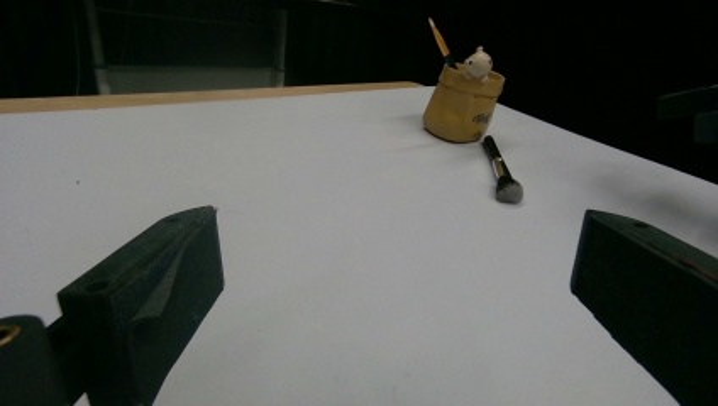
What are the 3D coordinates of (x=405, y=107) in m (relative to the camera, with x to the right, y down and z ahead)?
(0.067, -0.142, 0.543)

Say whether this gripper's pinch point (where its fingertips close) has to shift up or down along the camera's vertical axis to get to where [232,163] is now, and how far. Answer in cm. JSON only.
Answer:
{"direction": "up", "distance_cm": 4.1}

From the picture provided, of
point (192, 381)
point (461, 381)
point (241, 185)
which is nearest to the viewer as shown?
point (192, 381)

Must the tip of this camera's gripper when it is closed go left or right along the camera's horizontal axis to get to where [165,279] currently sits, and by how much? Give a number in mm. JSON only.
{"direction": "left", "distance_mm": 45}

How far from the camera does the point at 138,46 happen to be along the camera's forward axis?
4.768ft

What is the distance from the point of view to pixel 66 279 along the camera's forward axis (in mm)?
175

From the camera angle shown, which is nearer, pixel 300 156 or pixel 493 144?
pixel 300 156

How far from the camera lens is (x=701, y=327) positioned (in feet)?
0.203

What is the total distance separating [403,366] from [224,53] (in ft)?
5.890

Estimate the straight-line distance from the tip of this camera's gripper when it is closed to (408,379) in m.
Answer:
0.090

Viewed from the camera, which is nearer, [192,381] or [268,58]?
[192,381]

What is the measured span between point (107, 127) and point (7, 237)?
0.510 feet

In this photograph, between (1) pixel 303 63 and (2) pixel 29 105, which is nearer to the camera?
(2) pixel 29 105

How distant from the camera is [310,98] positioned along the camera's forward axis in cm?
49.4

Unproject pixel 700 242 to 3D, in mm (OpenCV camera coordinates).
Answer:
(318, 36, 341)

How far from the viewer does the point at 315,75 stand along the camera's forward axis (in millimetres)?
2050

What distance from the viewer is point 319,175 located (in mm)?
316

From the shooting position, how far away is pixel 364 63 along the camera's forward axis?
5.813ft

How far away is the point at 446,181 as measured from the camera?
0.348 metres

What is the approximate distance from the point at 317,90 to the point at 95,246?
420 mm

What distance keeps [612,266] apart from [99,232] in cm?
24.0

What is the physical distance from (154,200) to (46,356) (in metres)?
0.217

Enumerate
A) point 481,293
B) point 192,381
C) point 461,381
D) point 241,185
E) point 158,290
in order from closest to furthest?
point 158,290
point 192,381
point 461,381
point 481,293
point 241,185

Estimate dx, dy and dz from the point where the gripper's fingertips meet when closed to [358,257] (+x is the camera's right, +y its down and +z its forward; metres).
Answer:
(-0.011, 0.027, 0.117)

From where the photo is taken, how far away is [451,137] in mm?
434

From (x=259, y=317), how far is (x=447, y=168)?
0.259 metres

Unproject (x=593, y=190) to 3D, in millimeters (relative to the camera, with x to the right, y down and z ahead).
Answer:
(255, -15, 399)
